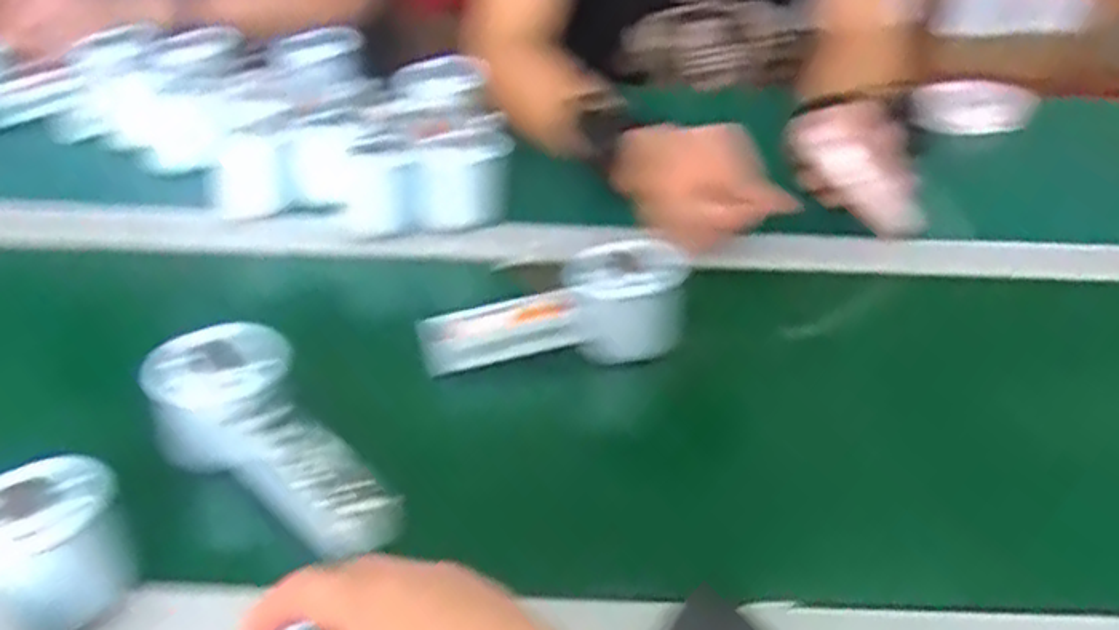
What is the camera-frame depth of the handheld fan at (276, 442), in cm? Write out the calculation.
Edge pixels: (181, 334), (344, 558)
Real span across the view ≈ 15.7 cm
Span in the image = √((344 − 181)² + (558 − 334)²) = 277 px
Focal length ≈ 980 px
Distance from the camera = focal length × real span ÷ span in the image = 980 × 15.7 ÷ 277 = 55.5 cm
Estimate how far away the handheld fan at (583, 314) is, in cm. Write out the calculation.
Edge pixels: (415, 329), (685, 294)
Real span across the view ≈ 17.4 cm
Span in the image = √((685 − 415)² + (329 − 294)²) = 272 px
Distance from the camera = focal length × real span ÷ span in the image = 980 × 17.4 ÷ 272 = 62.7 cm
